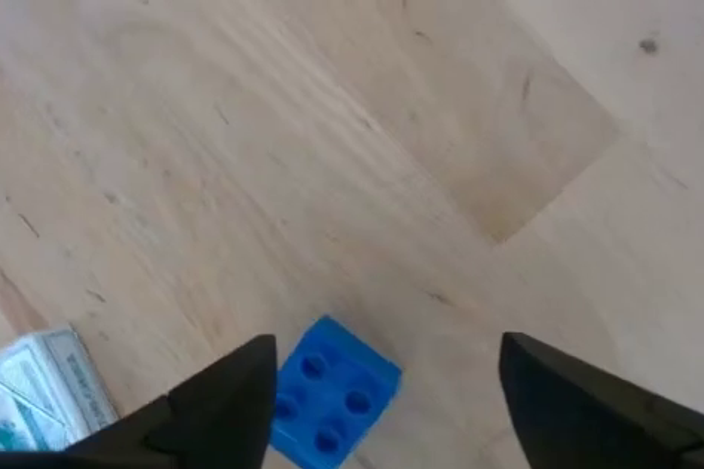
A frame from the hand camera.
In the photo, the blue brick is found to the left of the gripper.
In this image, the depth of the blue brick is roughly 5 inches.
